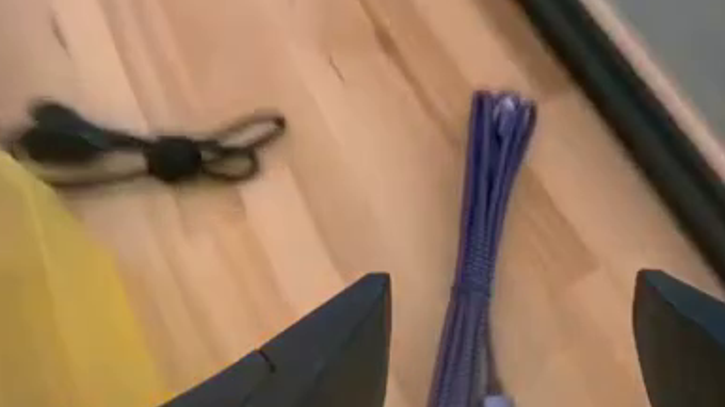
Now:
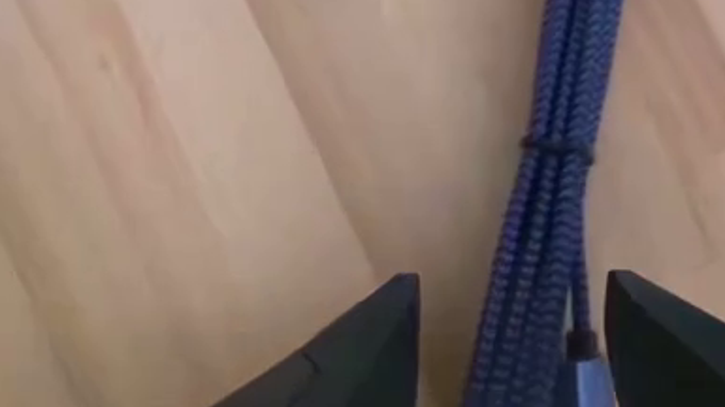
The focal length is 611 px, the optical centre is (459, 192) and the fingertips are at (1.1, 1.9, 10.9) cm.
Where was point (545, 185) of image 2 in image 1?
[464, 309]
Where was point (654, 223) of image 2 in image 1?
[535, 325]
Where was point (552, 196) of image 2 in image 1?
[468, 315]
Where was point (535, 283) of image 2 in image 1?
[462, 360]
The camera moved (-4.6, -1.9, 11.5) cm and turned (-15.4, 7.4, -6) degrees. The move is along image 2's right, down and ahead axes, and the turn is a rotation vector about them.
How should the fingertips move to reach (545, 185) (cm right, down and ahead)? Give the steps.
Same point in image 1: (464, 309)
Lens distortion: small
Without the rotation = (464, 309) rotated by (15.4, -7.4, 6) degrees = (381, 139)
Disparity in x = 381 - 545 = -164 px
Pixels from centre = 381 - 459 = -78 px
Depth = (focal length × move right - pixels from centre × move ahead) / disparity = (611 × (-4.6) - (-78) × 11.5) / (-164) = (-2810.6 - (-897)) / (-164) = -1913.6 / (-164) = 11.7 cm
Right of the camera = (x - centre x) × depth / focal length = (545 - 459) × 11.7 / 611 = 1.6 cm
Down from the camera = (y - centre y) × depth / focal length = (185 - 192) × 11.7 / 611 = -0.1 cm
From the fingertips = (right, down, depth) - fingertips = (1.6, -0.1, 11.7) - (1.1, 1.9, 10.9) = (0.5, -2.0, 0.8) cm
Between the fingers? maybe
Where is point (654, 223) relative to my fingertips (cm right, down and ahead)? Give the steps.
Same point in image 1: (535, 325)
Lens distortion: small
Without the rotation = (535, 325) rotated by (15.4, -7.4, 6) degrees = (449, 161)
Disparity in x = 449 - 654 = -205 px
Pixels from centre = 449 - 459 = -10 px
Depth = (focal length × move right - pixels from centre × move ahead) / disparity = (611 × (-4.6) - (-10) × 11.5) / (-205) = (-2810.6 - (-115)) / (-205) = -2695.6 / (-205) = 13.1 cm
Right of the camera = (x - centre x) × depth / focal length = (654 - 459) × 13.1 / 611 = 4.2 cm
Down from the camera = (y - centre y) × depth / focal length = (223 - 192) × 13.1 / 611 = 0.7 cm
From the fingertips = (right, down, depth) - fingertips = (4.2, 0.7, 13.1) - (1.1, 1.9, 10.9) = (3.1, -1.2, 2.2) cm
Between the fingers? no
